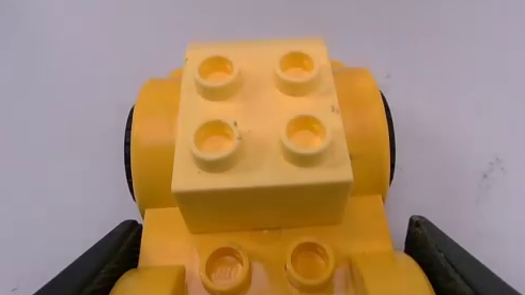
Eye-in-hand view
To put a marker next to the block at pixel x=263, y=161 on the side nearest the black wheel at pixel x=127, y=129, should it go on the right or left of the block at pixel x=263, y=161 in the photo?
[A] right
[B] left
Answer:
B
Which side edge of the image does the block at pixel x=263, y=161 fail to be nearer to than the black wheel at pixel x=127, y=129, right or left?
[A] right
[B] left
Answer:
B
